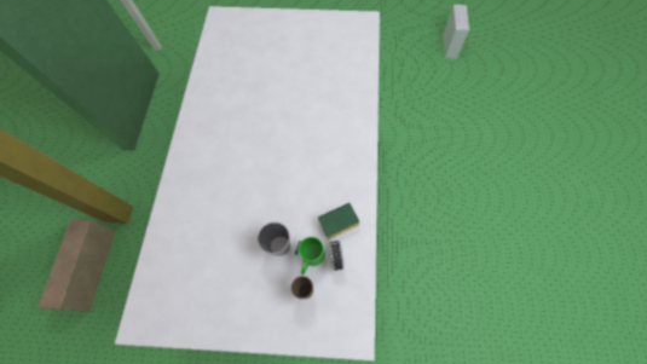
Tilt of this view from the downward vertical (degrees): 25
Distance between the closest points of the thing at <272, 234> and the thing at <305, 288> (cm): 8.2
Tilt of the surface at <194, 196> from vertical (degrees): 90
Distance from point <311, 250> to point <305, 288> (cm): 11.2
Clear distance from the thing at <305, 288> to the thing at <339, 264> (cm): 6.9
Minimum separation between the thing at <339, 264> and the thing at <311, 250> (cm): 1.5
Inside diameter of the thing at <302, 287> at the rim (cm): 5.6
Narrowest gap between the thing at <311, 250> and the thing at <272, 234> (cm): 2.7
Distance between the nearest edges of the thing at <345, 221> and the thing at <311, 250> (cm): 2.7
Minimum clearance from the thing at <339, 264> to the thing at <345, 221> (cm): 1.8
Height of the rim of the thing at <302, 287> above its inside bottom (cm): 9.2
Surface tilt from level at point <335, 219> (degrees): 0
